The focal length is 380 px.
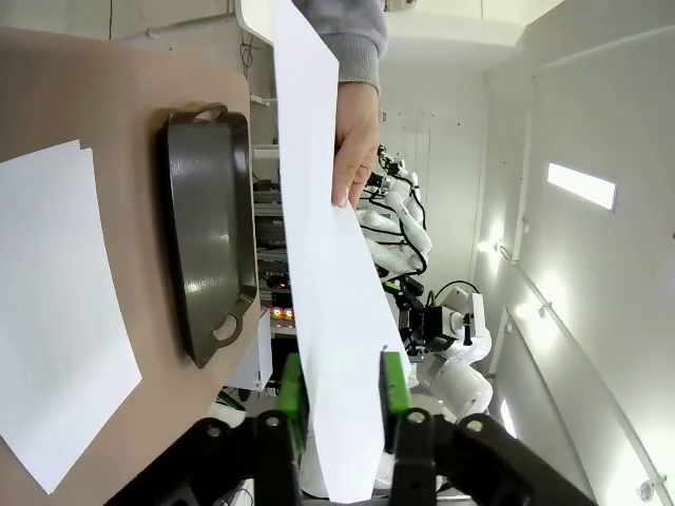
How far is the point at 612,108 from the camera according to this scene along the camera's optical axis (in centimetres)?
204.3

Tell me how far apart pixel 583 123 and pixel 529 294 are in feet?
5.871

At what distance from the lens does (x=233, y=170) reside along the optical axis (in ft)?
2.308

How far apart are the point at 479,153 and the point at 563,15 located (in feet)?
8.303

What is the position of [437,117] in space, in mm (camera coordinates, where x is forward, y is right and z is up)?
(4779, 1375, 1853)

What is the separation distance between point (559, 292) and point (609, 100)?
5.497 feet

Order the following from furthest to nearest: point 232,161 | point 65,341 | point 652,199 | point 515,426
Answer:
point 515,426
point 652,199
point 232,161
point 65,341

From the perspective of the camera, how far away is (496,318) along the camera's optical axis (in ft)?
15.090

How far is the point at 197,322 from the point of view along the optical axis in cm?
59.4

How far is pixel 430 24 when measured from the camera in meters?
3.657

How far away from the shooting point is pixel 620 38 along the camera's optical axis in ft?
5.743

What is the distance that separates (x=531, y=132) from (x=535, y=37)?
1074mm

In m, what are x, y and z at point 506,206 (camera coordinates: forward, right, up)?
(4.392, 2.138, 0.612)

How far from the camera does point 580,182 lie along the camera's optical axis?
259.6 cm

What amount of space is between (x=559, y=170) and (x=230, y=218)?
324.9cm

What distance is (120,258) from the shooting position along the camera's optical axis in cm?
40.2

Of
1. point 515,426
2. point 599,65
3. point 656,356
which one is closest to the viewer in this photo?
point 656,356

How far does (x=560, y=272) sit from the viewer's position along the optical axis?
2922mm

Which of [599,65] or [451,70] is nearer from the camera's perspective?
[599,65]

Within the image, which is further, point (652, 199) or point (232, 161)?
point (652, 199)

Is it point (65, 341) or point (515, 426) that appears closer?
point (65, 341)

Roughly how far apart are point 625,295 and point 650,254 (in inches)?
14.02

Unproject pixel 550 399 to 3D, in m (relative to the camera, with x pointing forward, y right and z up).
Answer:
(2.780, 1.870, -1.251)
